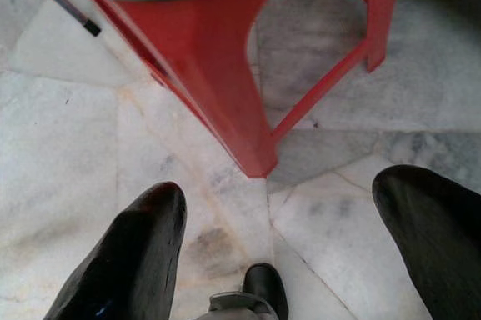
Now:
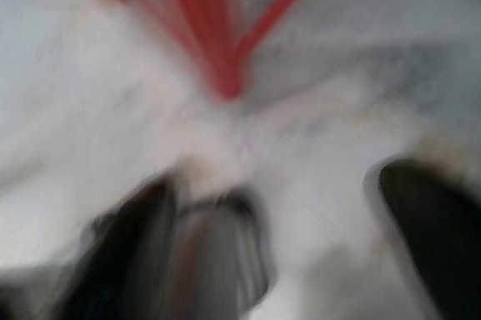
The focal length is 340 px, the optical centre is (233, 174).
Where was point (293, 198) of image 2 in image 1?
[316, 280]
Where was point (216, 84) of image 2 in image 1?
[244, 167]
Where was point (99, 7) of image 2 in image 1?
[148, 85]
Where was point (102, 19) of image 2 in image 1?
[150, 96]
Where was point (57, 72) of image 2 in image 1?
[106, 140]
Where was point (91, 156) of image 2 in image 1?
hidden
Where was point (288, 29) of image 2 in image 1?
[320, 114]
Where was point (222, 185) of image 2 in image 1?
[246, 259]
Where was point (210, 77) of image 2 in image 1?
[239, 161]
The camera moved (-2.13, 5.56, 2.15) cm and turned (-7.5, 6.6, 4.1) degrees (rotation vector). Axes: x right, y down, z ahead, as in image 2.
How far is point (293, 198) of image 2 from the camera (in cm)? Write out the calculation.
Match in image 1: (316, 280)
Lens distortion: small
Without the rotation = (316, 280) rotated by (7.5, -6.6, -4.1) degrees = (279, 227)
Parallax in y = 227 − 198 = 29 px
Pixels from centre = 227 − 174 = 53 px
Depth = (focal length × move down − pixels from centre × move ahead) / parallax = (340 × 5.56 − 53 × 2.15) / 29 = (1890.4 − 113.95) / 29 = 1776.45 / 29 = 61.3 cm
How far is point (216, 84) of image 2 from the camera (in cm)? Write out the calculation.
Match in image 1: (244, 167)
Lens distortion: small
Without the rotation = (244, 167) rotated by (7.5, -6.6, -4.1) degrees = (202, 123)
Parallax in y = 123 − 84 = 39 px
Pixels from centre = 123 − 174 = -51 px
Depth = (focal length × move down − pixels from centre × move ahead) / parallax = (340 × 5.56 − (-51) × 2.15) / 39 = (1890.4 − (-109.65)) / 39 = 2000.05 / 39 = 51.3 cm
